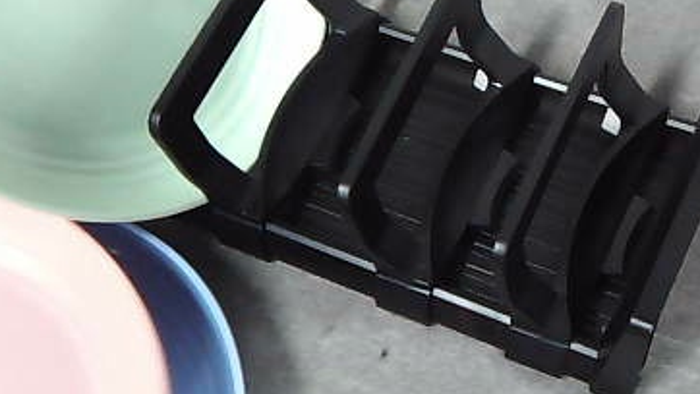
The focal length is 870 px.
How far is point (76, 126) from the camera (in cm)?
32.5
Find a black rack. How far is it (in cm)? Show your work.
Location: (532, 168)
Edge pixels: (211, 17), (698, 215)
Size in pixels = sqrt((698 - 211)^2 + (215 - 17)^2) = 526 px
Real size ≈ 17.9 cm
Distance from the camera = focal length * real size / size in pixels = 870 * 17.9 / 526 = 29.6 cm
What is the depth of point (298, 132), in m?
0.351
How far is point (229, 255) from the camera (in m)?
0.362
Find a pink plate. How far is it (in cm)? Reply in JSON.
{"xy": [0, 389], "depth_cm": 34.2}
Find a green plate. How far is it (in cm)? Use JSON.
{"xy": [18, 2], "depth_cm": 31.3}
